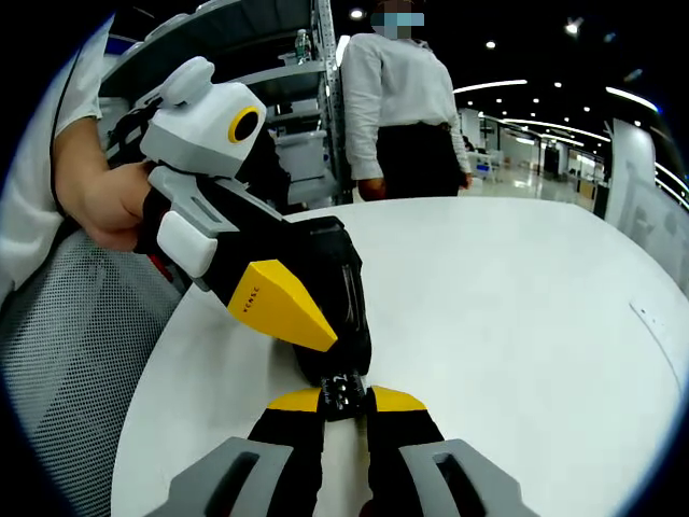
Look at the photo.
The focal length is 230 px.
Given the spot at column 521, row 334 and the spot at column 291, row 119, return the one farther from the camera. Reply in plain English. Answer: The spot at column 291, row 119, by depth.
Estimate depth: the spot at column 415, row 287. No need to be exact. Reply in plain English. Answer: It's roughly 9 inches from the lens.
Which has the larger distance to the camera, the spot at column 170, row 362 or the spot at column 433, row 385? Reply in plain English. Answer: I think the spot at column 170, row 362.
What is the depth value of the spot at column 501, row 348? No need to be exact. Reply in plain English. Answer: The spot at column 501, row 348 sits about 6 inches away.
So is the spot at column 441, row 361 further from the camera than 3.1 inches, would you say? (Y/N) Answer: Y
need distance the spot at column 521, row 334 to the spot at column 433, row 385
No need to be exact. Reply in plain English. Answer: About 4 inches apart.
